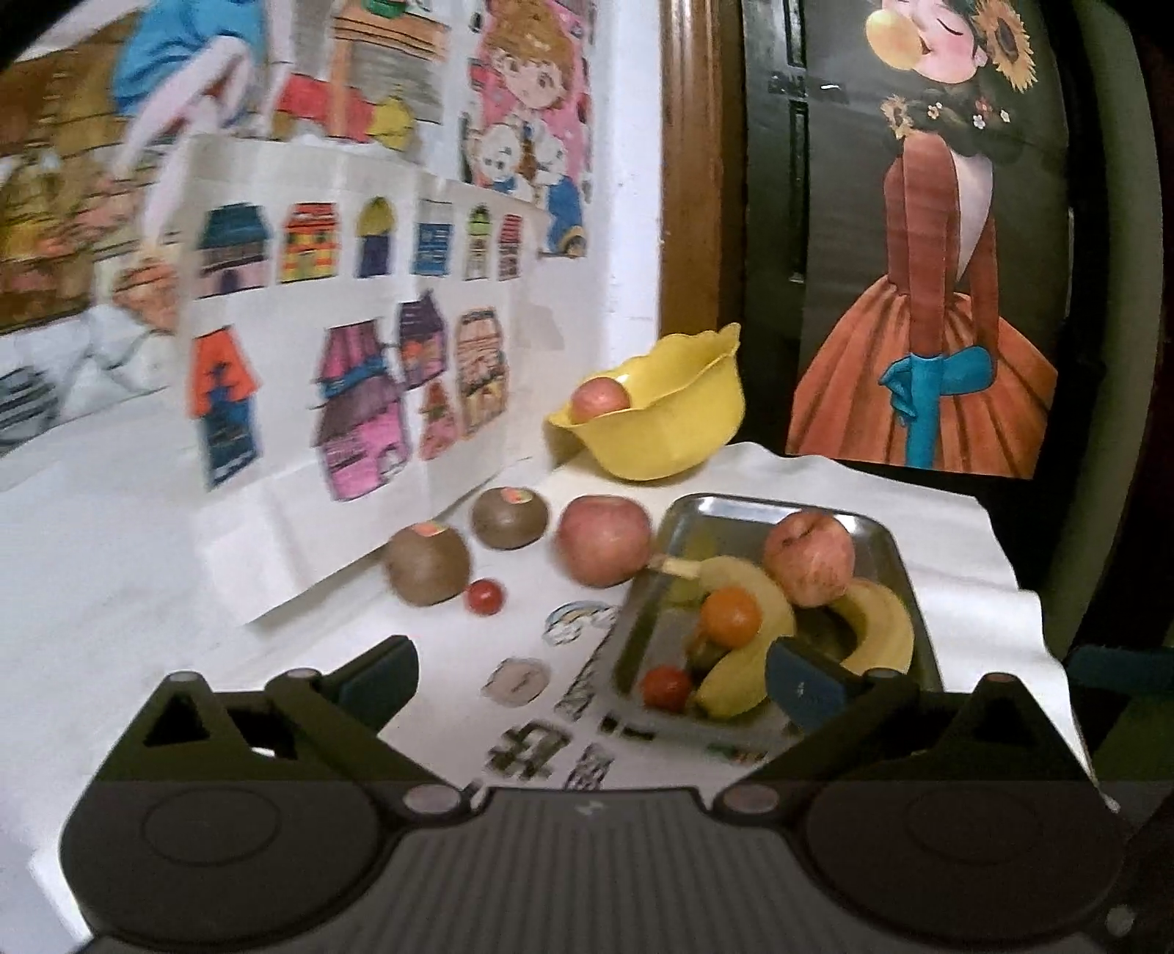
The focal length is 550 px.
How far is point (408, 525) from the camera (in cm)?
35.6
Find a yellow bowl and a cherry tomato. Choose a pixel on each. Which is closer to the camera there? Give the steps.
Yellow bowl: at (687, 409), depth ≈ 48.0 cm
Cherry tomato: at (666, 687), depth ≈ 26.8 cm
Compare the depths: 26.8 < 48.0
Answer: cherry tomato
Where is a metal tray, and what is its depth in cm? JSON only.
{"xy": [703, 525], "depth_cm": 47.9}
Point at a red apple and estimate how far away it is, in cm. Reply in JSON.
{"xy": [808, 555], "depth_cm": 31.8}
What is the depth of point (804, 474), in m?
0.601
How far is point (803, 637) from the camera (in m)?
0.331
